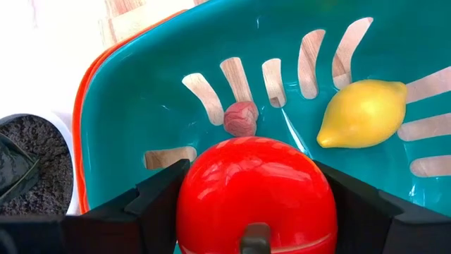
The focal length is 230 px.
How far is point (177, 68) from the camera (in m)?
0.131
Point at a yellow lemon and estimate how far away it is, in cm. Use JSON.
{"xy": [363, 113], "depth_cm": 13.9}
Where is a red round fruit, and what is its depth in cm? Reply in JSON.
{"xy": [255, 194], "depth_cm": 6.6}
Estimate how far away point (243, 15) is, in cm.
10.6
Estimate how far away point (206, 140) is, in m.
0.195
